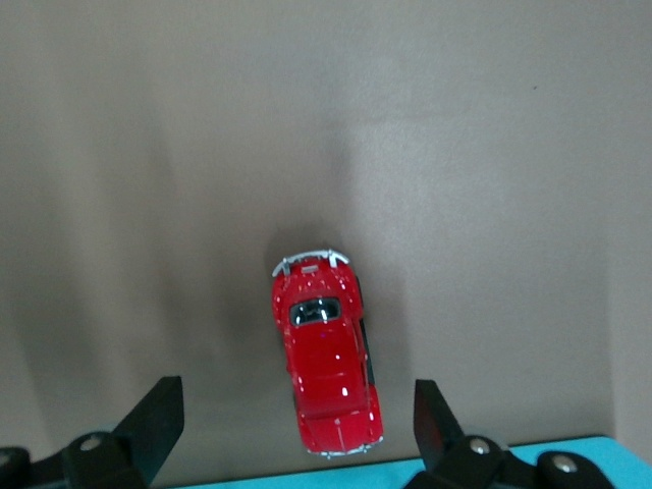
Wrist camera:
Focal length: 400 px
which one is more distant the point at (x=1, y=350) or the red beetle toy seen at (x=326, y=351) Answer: point at (x=1, y=350)
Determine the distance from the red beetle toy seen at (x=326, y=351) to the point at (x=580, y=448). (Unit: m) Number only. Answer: 0.16
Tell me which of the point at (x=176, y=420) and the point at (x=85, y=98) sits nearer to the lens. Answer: point at (x=176, y=420)
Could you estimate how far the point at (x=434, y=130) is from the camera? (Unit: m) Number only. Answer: 0.20
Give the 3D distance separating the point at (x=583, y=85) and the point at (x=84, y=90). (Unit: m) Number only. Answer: 0.25
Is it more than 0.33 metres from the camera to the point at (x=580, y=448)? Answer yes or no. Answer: no
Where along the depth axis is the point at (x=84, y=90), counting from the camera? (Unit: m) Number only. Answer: 0.20
